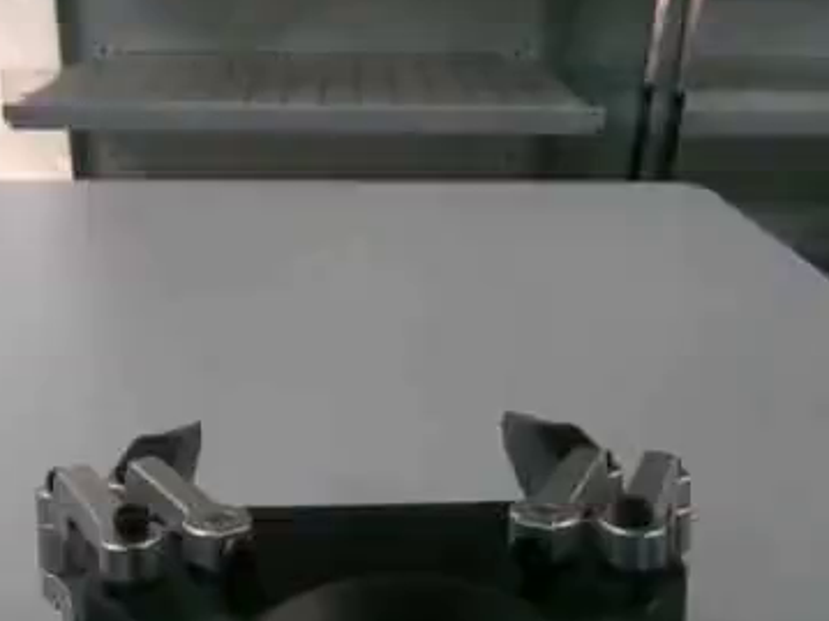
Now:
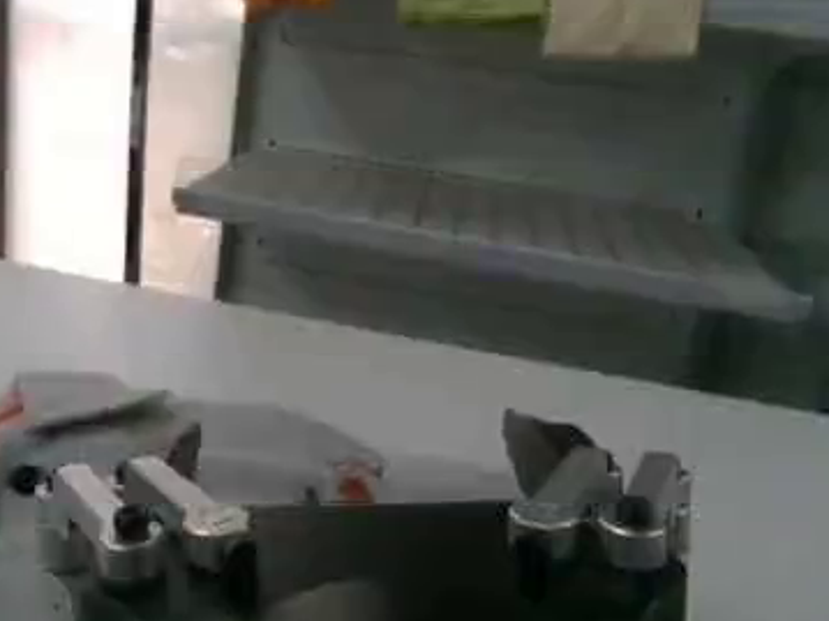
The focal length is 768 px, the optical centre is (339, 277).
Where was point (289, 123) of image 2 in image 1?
[115, 26]
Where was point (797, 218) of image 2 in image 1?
[597, 42]
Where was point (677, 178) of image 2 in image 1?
[490, 23]
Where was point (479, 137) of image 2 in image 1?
[301, 11]
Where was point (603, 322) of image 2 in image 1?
[446, 169]
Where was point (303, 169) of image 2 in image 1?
[134, 68]
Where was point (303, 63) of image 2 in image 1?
out of view
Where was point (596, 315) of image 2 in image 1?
[439, 163]
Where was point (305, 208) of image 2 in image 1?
[137, 103]
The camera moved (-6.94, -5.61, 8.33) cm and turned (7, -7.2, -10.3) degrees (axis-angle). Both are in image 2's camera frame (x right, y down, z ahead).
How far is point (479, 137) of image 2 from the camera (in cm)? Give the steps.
In image 1: (301, 11)
Lens distortion: small
Corrected for the turn = (301, 11) rotated by (-7, 7.2, 10.3) degrees = (436, 117)
Shift in x = 436 - 479 = -43 px
Pixels from centre = 436 - 339 = 97 px
Depth = (focal length · move right - pixels from centre · move ahead) / shift = (768 · (-6.94) - 97 · 8.33) / (-43) = (-5329.92 - 808.01) / (-43) = -6137.93 / (-43) = 142.7 cm
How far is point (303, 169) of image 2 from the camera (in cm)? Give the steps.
In image 1: (134, 68)
Lens distortion: small
Corrected for the turn = (134, 68) rotated by (-7, 7.2, 10.3) degrees = (268, 146)
Shift in x = 268 - 303 = -35 px
Pixels from centre = 268 - 339 = -71 px
Depth = (focal length · move right - pixels from centre · move ahead) / shift = (768 · (-6.94) - (-71) · 8.33) / (-35) = (-5329.92 - (-591.43)) / (-35) = -4738.49 / (-35) = 135.4 cm
